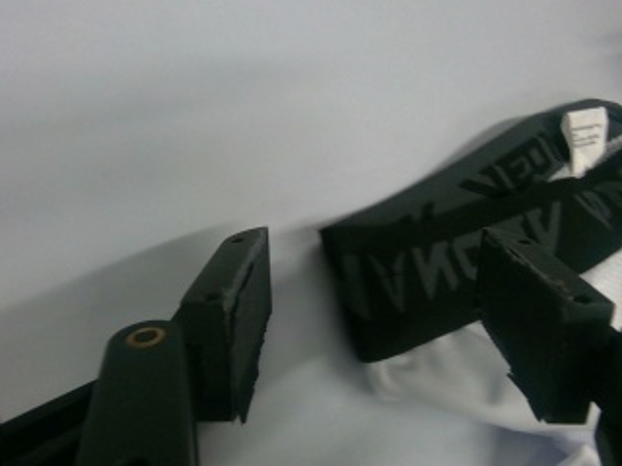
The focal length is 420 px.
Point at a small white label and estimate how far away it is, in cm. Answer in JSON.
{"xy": [586, 138], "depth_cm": 19.4}
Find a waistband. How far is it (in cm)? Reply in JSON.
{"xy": [471, 224], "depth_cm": 13.9}
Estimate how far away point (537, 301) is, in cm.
7.7
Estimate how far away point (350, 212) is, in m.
0.138
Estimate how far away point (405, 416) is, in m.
0.121
